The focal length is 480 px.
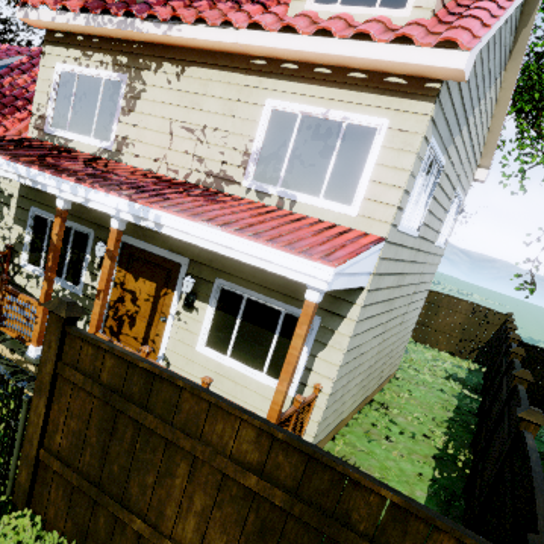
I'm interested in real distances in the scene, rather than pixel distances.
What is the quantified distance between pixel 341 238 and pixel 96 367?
3.78 metres

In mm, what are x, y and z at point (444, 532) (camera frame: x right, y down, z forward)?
(1137, 1749, 3249)

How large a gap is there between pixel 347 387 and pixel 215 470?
17.1ft

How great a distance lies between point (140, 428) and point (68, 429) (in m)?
0.95

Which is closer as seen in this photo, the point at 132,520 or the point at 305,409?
the point at 132,520

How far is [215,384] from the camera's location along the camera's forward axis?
846cm

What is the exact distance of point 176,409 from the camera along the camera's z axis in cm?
411

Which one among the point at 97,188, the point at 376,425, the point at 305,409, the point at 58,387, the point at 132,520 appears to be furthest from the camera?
the point at 376,425

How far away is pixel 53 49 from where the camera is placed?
32.9 feet

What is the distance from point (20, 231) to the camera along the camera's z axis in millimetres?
10519

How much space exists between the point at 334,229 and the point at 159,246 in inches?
134

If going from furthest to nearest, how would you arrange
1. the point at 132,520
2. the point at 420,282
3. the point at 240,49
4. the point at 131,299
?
the point at 420,282 → the point at 131,299 → the point at 240,49 → the point at 132,520

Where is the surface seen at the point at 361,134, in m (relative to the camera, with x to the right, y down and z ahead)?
(1.26, -1.98, 7.56)

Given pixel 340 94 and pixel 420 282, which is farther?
pixel 420 282

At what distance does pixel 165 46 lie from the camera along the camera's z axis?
889 cm

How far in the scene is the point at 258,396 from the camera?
8140 mm

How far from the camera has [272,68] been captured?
807 cm

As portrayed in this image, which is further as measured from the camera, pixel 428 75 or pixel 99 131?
pixel 99 131

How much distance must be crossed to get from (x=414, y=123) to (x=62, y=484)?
6.42 m

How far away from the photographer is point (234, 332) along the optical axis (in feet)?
27.4

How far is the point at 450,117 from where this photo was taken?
331 inches

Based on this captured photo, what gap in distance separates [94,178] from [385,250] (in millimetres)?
4633

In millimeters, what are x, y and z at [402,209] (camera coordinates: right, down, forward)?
(1892, -882, 7662)
